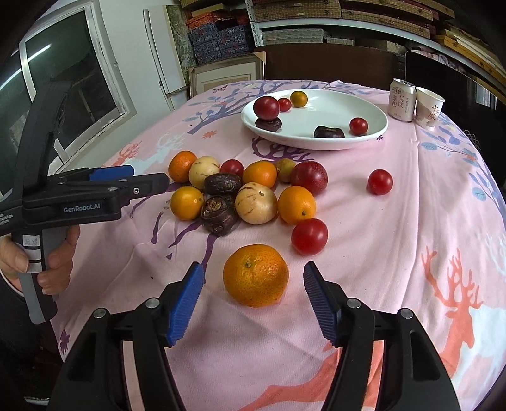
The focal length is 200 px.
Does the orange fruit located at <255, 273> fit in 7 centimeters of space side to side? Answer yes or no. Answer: Yes.
